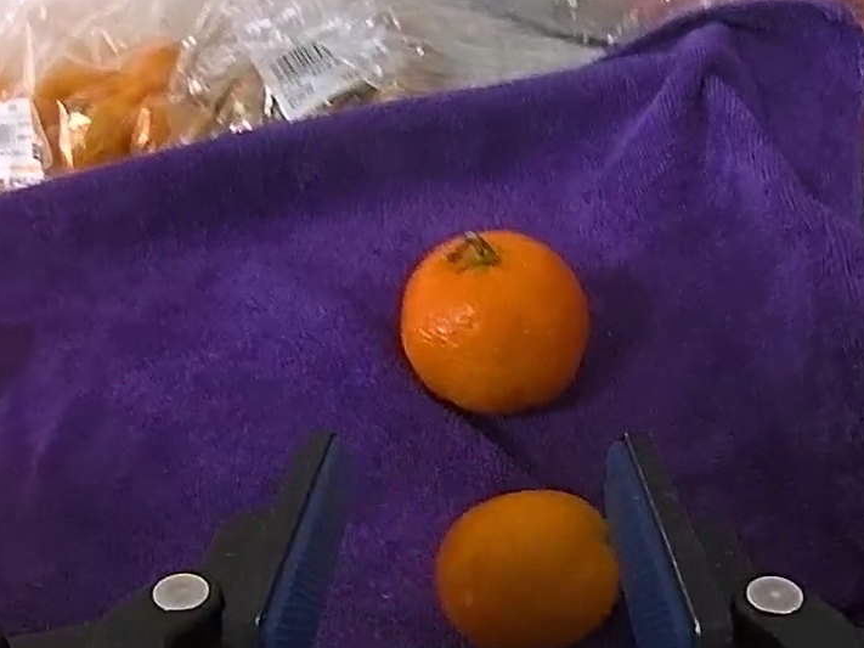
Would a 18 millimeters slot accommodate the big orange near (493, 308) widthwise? no
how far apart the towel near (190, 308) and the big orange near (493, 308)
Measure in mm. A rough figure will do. Measured in 3D, the distance from the towel near (190, 308) to the big orange near (493, 308) is 115 millimeters.
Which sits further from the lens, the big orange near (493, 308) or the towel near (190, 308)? Measured from the camera, the farther of the towel near (190, 308) and the big orange near (493, 308) is the towel.
